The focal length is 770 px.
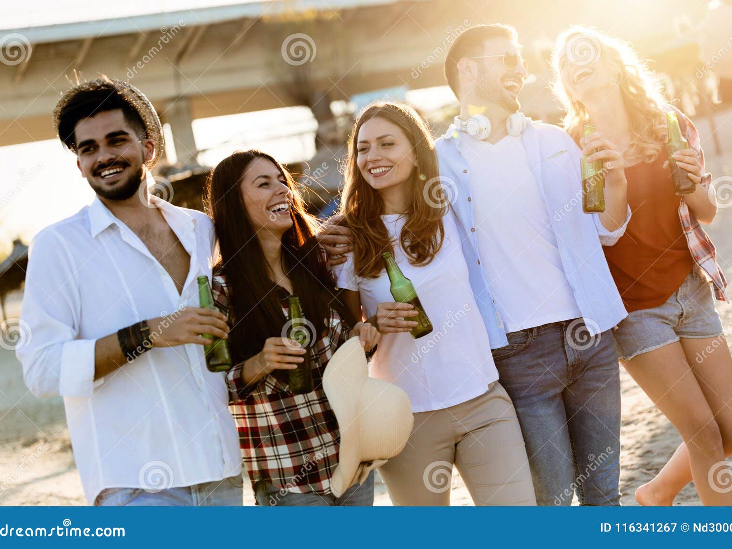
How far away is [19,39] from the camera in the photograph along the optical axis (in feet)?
56.8

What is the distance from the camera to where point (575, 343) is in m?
3.42

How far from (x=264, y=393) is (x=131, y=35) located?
18995 mm

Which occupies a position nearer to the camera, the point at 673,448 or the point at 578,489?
the point at 578,489

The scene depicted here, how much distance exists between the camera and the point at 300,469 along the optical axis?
119 inches

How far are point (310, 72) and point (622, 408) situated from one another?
1652cm

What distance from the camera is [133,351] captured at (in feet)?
8.74

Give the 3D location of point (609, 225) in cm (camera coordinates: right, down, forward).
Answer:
(111, -22, 349)

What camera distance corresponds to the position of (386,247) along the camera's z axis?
333cm

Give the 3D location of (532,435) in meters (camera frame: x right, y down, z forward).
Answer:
(0.73, 0.71, 3.37)

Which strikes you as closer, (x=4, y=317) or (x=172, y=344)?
(x=172, y=344)

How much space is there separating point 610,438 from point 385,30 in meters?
19.8

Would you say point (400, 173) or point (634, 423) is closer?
point (400, 173)

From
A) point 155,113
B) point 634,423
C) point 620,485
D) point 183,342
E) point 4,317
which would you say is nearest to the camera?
point 183,342

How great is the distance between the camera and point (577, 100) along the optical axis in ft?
12.7

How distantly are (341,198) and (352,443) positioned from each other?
1243 mm

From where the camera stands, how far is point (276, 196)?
129 inches

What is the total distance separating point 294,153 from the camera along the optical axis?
18681mm

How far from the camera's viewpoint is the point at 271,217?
128 inches

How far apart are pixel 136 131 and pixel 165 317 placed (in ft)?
2.54

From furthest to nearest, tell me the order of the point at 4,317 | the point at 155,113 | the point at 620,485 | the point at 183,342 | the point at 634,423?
the point at 4,317 > the point at 634,423 > the point at 620,485 > the point at 155,113 > the point at 183,342

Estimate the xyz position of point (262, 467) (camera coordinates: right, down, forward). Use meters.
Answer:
(-0.41, 0.76, 3.05)
